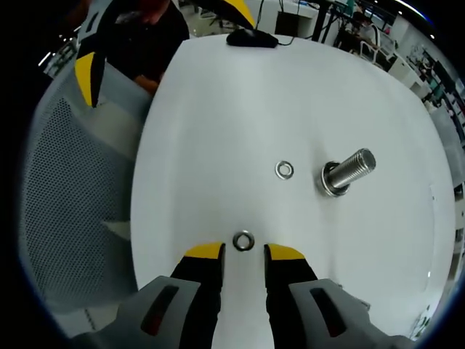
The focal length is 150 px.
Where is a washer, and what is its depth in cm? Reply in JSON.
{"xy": [243, 241], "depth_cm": 13.2}
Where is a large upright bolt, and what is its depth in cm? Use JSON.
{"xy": [348, 171], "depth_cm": 10.0}
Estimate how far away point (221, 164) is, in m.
0.155
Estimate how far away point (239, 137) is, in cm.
16.5
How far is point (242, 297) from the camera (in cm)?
11.4
